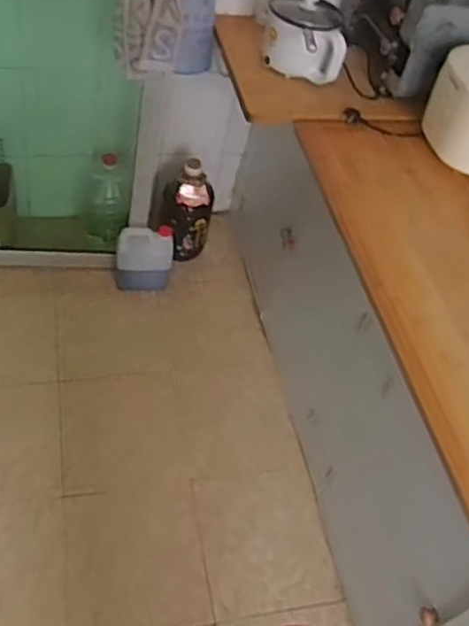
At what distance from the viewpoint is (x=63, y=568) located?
144.6 cm

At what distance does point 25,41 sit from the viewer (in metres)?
1.568

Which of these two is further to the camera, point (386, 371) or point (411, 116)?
point (411, 116)

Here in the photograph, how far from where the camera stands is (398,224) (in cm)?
123.8

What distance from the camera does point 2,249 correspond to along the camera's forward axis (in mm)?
1838

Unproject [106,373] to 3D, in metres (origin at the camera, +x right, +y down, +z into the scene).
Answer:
(-0.354, 0.154, 1.773)

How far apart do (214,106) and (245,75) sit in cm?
38.4

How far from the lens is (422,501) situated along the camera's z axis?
125.6 cm

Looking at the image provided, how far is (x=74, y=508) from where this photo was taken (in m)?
1.531

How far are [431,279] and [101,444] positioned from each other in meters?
0.911

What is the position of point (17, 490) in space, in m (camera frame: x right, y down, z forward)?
(-0.506, 0.397, 1.524)

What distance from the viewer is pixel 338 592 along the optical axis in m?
1.490

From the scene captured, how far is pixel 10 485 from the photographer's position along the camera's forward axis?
1.529 m

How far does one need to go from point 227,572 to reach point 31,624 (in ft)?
1.385

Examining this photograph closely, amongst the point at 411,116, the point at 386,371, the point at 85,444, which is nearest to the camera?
the point at 386,371

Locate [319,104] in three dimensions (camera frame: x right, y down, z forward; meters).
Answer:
(0.191, -0.480, 1.420)

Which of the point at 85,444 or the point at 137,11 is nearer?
the point at 137,11

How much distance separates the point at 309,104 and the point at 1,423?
1.076 meters

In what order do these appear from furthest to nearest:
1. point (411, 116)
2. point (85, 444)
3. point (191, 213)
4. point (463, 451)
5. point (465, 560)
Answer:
point (191, 213) → point (85, 444) → point (411, 116) → point (465, 560) → point (463, 451)

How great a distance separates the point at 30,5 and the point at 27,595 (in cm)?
135.6

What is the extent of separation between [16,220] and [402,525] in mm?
1268

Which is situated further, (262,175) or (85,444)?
(262,175)

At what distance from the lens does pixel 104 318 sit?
187.5 centimetres
